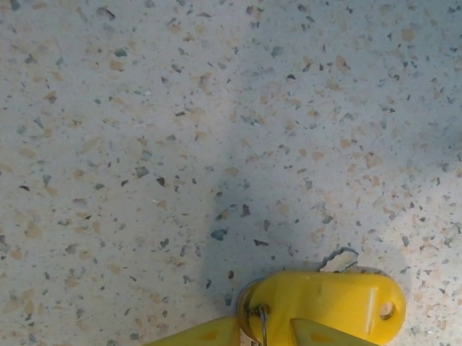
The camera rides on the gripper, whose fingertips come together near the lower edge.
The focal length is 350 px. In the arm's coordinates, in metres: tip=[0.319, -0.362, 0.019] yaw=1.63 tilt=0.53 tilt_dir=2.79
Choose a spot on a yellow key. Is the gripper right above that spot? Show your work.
Yellow key: at (331, 303)
Where the gripper would land: (263, 335)
Offset right in the image ~ 0.019 m
Offset up in the image ~ 0.008 m
Image right, in the arm's axes = (cos(yaw), sin(yaw)) = (cos(1.63), sin(1.63)) = (-0.059, 0.998)
Image up, in the arm's axes = (-sin(yaw), cos(yaw)) = (-0.998, -0.059)
Move = offset right * image right + offset up * image up = 0.019 * (-0.059, 0.998) + 0.008 * (-0.998, -0.059) = (-0.009, 0.018) m
Target = tip + move = (0.319, -0.362) + (-0.009, 0.018) = (0.310, -0.344) m
Length of the move = sqrt((-0.009)**2 + 0.018**2) = 0.02012 m
Lined up (within 0.02 m)? 0.02012 >= 0.02, so no
